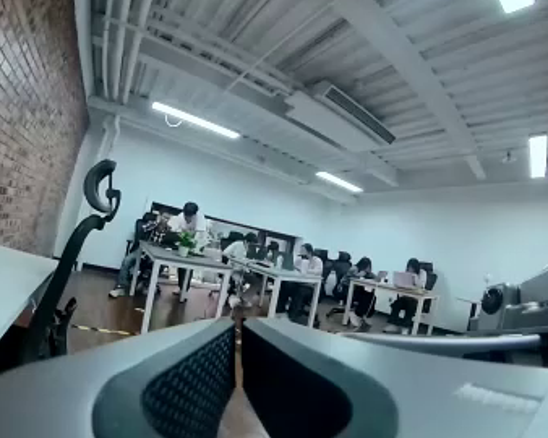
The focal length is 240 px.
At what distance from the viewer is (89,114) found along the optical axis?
2.885 meters

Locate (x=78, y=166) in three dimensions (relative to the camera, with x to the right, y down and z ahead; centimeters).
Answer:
(-298.8, -78.0, 300.3)

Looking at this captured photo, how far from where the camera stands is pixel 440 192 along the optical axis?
418.9cm

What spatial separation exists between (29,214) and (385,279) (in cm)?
452.9

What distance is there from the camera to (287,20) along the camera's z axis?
5.856 ft

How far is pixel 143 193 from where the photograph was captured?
3.538 meters

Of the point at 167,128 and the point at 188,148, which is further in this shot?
the point at 188,148

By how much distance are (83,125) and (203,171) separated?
2.071 meters

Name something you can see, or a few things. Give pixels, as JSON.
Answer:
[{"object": "chair", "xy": [60, 271]}]

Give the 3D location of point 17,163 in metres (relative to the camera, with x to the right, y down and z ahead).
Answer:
(-1.738, -0.355, 1.109)

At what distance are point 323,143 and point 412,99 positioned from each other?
1.373m

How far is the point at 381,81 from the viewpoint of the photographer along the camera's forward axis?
2.360m

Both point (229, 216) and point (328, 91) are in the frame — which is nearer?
point (328, 91)

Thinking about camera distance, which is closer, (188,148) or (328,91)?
(328,91)

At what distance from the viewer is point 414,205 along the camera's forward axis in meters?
4.479

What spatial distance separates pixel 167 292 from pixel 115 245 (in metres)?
1.101

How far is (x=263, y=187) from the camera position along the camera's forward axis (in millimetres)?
4733

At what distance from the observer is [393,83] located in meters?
2.340
